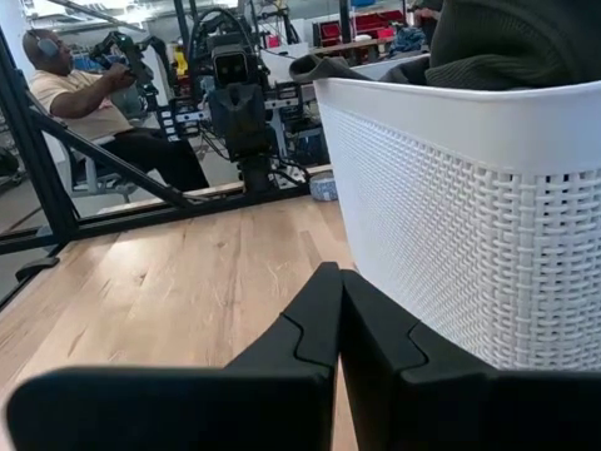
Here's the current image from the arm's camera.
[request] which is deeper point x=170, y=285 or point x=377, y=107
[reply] point x=170, y=285
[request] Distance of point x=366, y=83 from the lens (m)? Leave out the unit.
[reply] 0.241
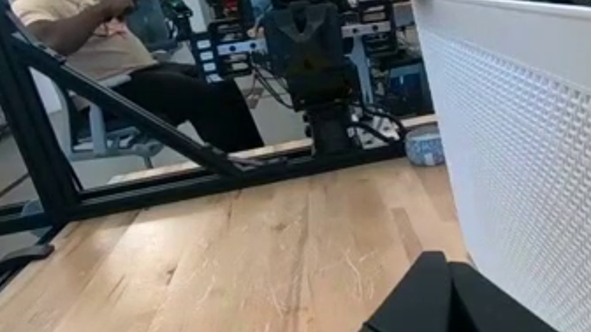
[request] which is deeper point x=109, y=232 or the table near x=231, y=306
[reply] point x=109, y=232
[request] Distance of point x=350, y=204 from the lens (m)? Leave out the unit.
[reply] 0.634
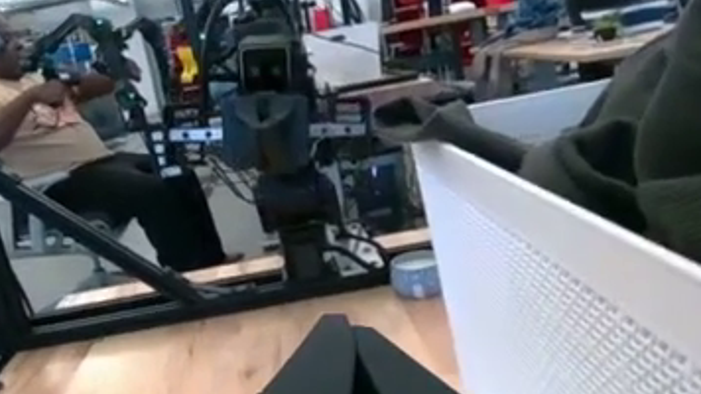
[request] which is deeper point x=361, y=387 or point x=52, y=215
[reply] point x=52, y=215
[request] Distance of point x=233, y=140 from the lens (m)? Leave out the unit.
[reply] 0.551
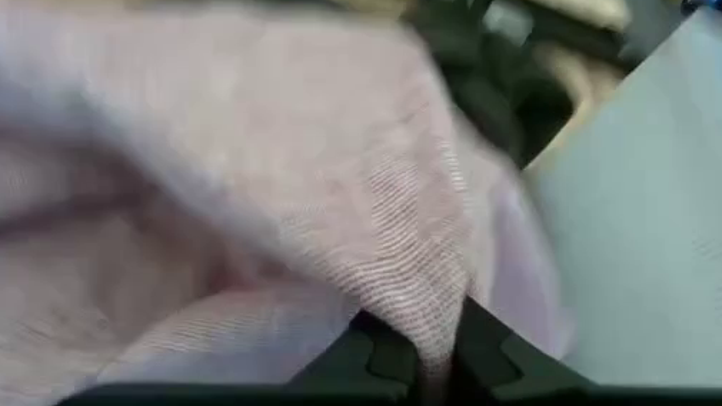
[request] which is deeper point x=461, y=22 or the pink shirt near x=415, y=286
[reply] point x=461, y=22
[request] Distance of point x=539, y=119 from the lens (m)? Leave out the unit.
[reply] 0.380
